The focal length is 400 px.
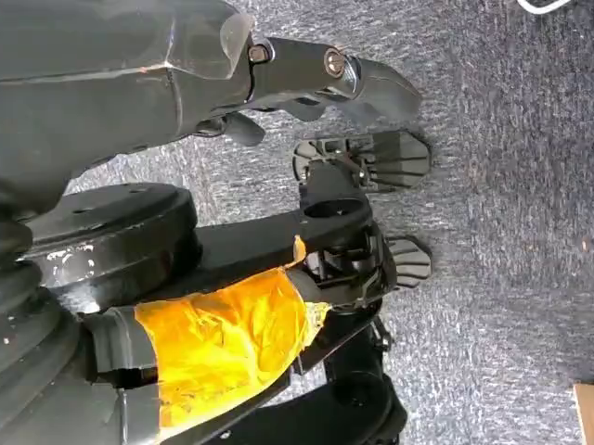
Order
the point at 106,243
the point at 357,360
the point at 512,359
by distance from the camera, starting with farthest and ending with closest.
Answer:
1. the point at 512,359
2. the point at 357,360
3. the point at 106,243

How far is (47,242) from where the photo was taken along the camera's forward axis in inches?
6.66

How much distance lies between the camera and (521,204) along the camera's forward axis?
0.576m

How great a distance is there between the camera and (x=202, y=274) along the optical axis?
21.1 cm

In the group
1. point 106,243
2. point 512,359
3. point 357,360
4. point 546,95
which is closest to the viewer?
point 106,243

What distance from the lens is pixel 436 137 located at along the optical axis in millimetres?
598

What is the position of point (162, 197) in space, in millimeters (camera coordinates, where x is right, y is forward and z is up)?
(-70, 210, 13)

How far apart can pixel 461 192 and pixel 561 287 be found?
0.213 meters

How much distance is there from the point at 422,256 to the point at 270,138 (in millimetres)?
343

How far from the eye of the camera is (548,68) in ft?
1.660

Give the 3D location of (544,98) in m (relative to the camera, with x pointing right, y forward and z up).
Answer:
(0.334, 0.518, 0.167)

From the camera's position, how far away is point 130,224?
0.183 metres

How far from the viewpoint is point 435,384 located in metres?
0.758

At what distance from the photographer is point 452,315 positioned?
2.262 ft

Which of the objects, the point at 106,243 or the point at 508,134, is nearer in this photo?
the point at 106,243

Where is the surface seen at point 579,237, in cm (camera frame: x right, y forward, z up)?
(41.3, 55.8, -2.2)

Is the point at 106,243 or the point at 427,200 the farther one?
the point at 427,200

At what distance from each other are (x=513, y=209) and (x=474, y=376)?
1.089 feet

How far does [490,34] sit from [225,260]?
1.661ft

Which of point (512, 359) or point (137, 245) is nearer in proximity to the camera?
point (137, 245)

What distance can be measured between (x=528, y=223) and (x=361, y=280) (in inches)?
17.47

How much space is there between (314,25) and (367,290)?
508 mm

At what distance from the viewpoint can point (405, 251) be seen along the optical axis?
26.55 inches
